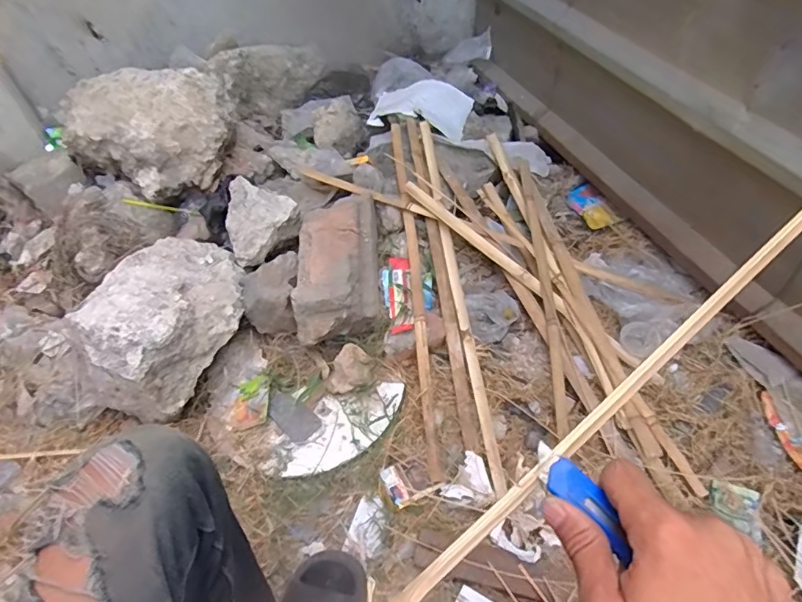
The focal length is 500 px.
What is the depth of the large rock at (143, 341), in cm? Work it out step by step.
Edge pixels: (231, 255), (97, 392)
Actual span ≈ 35.7 cm
Span in the image = √((231 - 97)² + (392 - 255)²) = 192 px
Distance from the camera = focal length × actual span / span in the image = 500 × 35.7 / 192 = 93.0 cm
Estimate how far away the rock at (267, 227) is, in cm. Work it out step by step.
Edge pixels: (242, 176), (242, 267)
Actual span ≈ 19.8 cm
Span in the image = 267 - 176 = 91 px
Distance from the camera = focal length × actual span / span in the image = 500 × 19.8 / 91 = 108.8 cm
